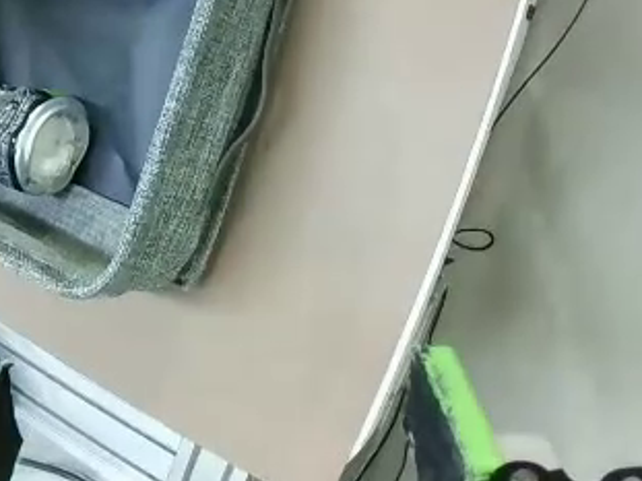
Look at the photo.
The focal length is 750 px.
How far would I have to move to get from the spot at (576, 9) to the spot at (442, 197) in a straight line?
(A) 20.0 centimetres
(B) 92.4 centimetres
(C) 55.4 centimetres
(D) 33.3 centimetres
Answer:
B
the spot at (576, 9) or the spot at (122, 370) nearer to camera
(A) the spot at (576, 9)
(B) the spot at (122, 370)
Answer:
B
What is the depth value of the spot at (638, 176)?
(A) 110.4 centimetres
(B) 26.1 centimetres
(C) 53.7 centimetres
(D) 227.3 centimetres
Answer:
A
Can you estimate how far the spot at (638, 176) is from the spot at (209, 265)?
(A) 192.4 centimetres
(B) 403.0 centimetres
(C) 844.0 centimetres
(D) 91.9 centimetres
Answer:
D
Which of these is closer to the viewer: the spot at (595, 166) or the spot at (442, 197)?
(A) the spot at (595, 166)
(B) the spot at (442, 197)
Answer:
B
